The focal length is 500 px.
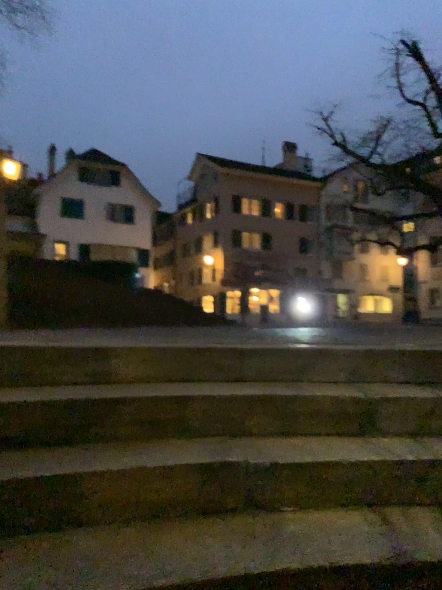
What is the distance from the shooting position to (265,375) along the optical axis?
2.23 m

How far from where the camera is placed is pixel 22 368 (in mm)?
1900

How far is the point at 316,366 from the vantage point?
2.30 m

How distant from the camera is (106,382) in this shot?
1.95m

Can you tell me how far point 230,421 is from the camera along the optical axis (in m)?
1.87

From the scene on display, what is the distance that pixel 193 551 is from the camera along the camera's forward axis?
50.8 inches

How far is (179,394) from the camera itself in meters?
1.83

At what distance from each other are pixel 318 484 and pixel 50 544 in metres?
0.81

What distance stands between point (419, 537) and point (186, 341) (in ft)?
3.89

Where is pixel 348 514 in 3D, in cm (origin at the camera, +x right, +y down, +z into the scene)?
(40, 68, 155)

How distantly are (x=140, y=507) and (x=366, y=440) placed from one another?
2.81 feet

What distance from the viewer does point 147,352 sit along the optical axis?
2.15 m

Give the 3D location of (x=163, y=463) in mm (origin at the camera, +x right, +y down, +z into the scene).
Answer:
(-172, 508, 1497)

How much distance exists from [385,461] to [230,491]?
0.54 m

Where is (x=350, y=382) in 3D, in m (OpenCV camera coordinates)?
(0.58, 0.40, 2.23)

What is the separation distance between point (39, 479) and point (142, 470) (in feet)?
0.95

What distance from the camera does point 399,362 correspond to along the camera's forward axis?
7.60 feet

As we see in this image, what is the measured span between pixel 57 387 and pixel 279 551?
907 millimetres
